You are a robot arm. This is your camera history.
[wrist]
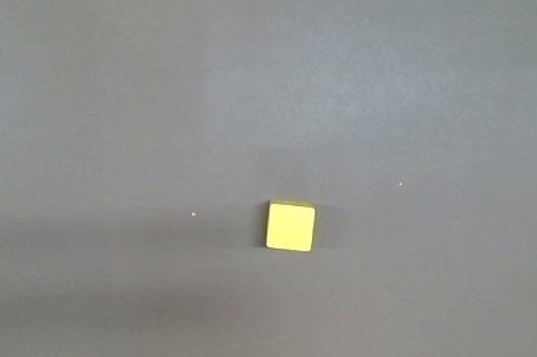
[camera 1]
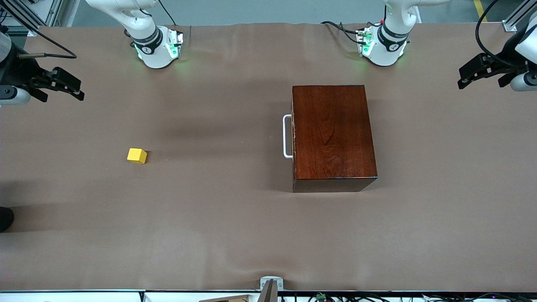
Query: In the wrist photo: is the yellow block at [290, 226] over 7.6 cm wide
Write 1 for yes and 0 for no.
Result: 0
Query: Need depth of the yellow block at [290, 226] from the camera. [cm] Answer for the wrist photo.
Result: 56.3
